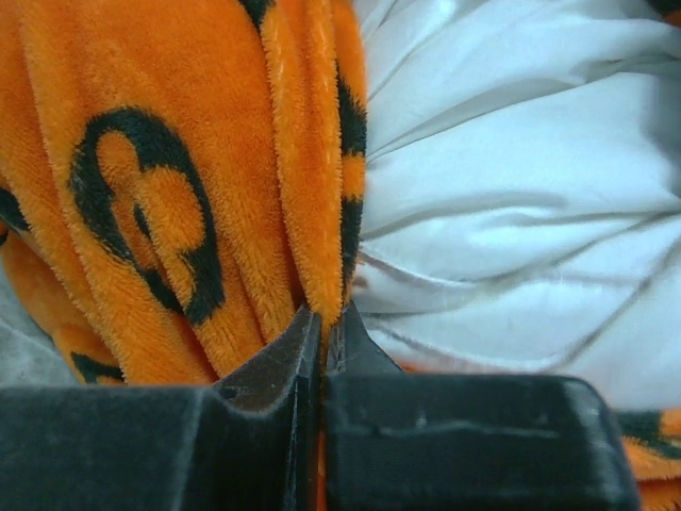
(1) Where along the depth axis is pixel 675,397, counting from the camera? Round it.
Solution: around 13 centimeters
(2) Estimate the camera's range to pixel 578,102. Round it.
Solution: around 14 centimeters
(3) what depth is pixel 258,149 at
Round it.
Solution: around 13 centimeters
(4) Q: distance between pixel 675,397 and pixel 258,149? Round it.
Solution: around 14 centimeters
